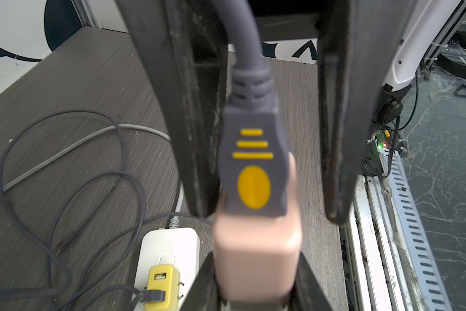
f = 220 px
To slip past the yellow charger near <163, 281> without contact, should the gripper travel along the right or left part of the frame?
=> right
When the gripper slides sideways to push the white power strip near <172, 245>, which side of the gripper leads, right or left, from the camera's view?
=> left
